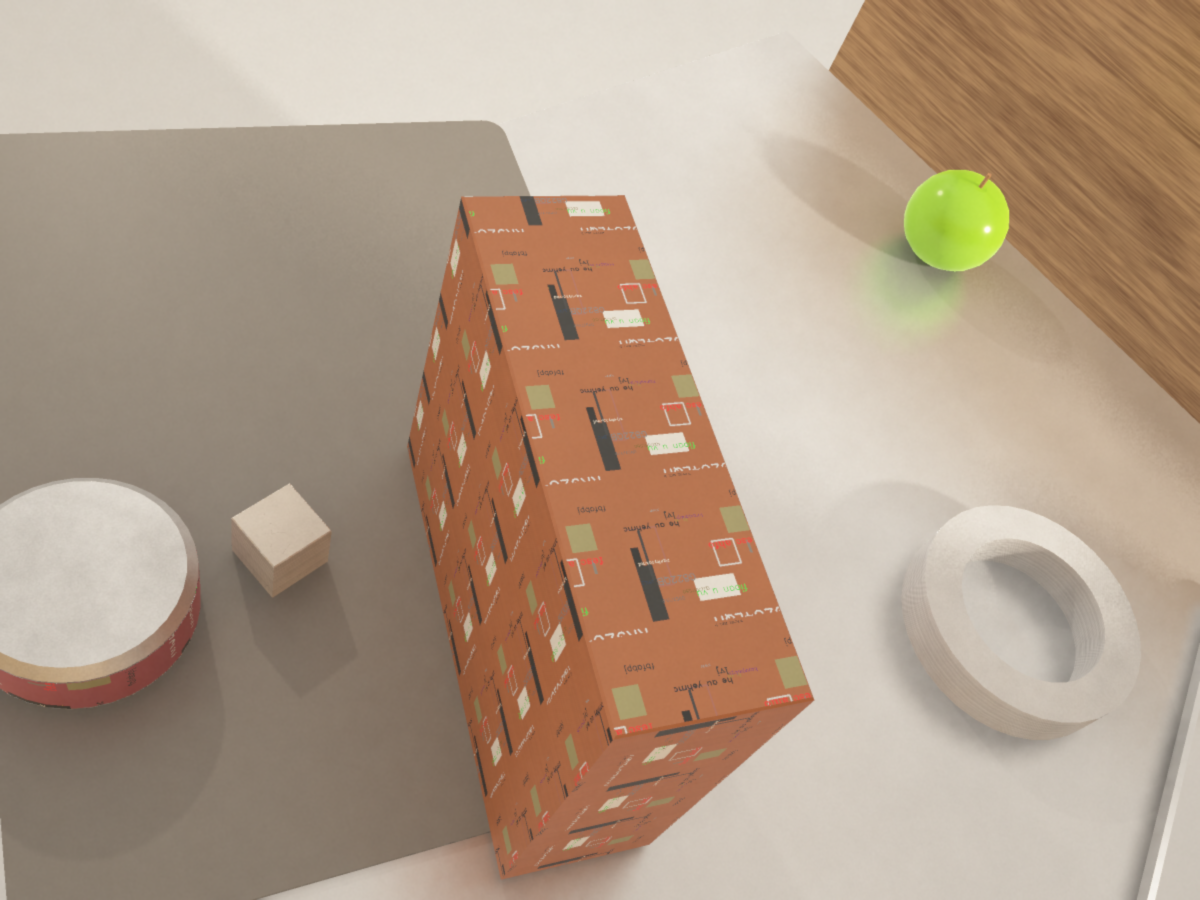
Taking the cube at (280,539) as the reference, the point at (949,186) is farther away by 208mm.
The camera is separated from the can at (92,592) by 412mm.
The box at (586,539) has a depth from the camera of 328mm.
